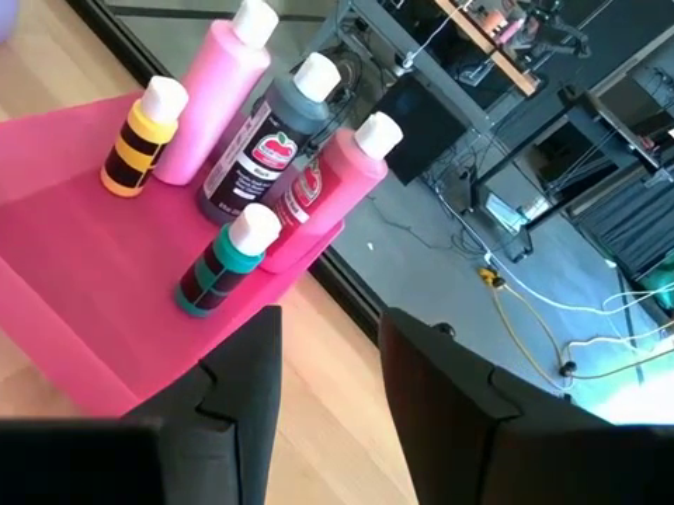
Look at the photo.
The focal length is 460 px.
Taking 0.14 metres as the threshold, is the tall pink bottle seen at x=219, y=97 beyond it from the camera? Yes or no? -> yes
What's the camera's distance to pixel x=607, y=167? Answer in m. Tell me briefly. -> Estimated at 3.01 metres.
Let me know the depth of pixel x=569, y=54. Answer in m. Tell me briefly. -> It's roughly 2.94 metres from the lens.
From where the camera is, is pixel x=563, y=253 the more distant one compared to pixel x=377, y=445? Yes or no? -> yes
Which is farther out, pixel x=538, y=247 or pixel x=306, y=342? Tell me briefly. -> Pixel x=538, y=247, I'd say.
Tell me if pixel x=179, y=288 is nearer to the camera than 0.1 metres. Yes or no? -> no
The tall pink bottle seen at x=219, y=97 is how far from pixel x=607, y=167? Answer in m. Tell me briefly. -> roughly 3.23 metres
